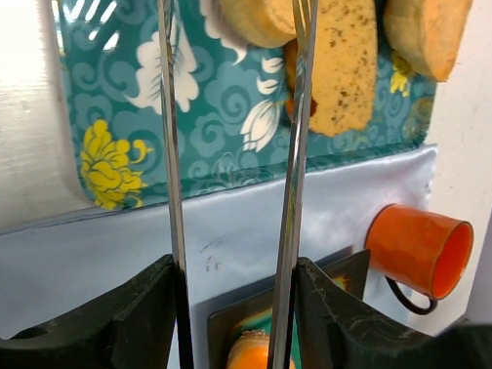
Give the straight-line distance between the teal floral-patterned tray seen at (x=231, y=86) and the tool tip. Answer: 15.5 centimeters.
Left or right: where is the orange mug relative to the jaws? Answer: Right.
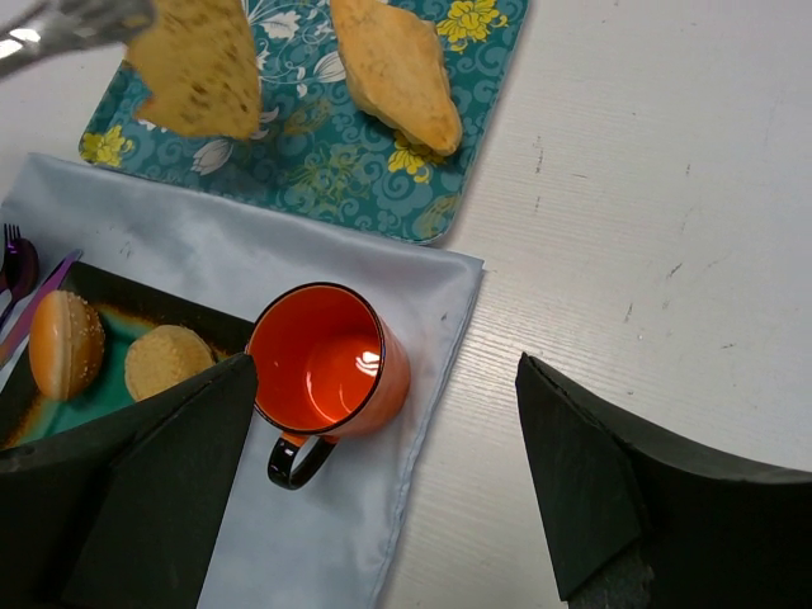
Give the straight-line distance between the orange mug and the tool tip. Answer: 21.8 centimeters.
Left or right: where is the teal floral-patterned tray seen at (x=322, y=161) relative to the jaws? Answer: Left.
